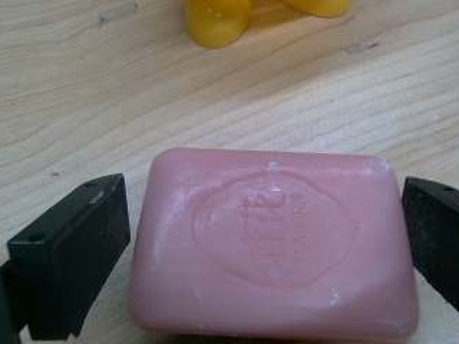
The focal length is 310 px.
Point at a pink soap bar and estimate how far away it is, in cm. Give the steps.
Position in the image: (271, 254)
Edges: (137, 239), (409, 250)
Apparent size = sqrt((409 - 137)^2 + (250 - 239)^2) = 272 px
True size ≈ 6.7 cm
Distance from the camera = focal length * true size / apparent size = 310 * 6.7 / 272 = 7.6 cm
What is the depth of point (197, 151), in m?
0.086
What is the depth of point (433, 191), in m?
0.078
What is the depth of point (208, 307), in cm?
6.9
